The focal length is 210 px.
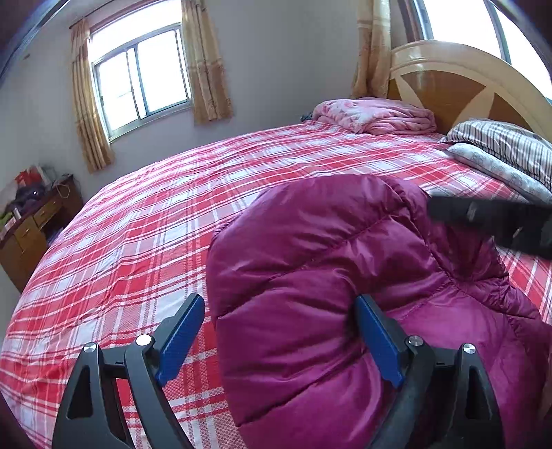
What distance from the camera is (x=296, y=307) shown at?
11.1cm

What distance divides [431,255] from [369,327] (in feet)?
0.27

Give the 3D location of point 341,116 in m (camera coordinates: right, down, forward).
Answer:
(0.300, -0.579, 0.865)

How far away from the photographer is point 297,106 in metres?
1.84

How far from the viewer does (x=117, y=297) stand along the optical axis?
9.56 inches

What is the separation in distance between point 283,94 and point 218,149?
1.30 m

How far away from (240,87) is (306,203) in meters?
2.05

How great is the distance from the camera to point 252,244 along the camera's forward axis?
13.1cm

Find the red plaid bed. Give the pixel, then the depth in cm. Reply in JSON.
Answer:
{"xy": [155, 242], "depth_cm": 34.8}

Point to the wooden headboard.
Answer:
[466, 86]

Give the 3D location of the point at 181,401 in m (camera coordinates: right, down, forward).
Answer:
(-0.086, 0.146, 0.133)

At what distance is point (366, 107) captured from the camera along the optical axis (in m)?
0.79

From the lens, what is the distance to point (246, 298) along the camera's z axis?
119mm

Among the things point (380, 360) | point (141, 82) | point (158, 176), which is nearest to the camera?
point (380, 360)

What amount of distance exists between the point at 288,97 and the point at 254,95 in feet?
1.10

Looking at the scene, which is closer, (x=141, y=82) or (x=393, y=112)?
(x=393, y=112)

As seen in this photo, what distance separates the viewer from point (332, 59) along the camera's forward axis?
1.54 m

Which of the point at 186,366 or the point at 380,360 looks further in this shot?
the point at 186,366

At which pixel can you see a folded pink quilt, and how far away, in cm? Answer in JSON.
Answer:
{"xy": [376, 116], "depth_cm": 74.6}

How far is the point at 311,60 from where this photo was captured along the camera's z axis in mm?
1567
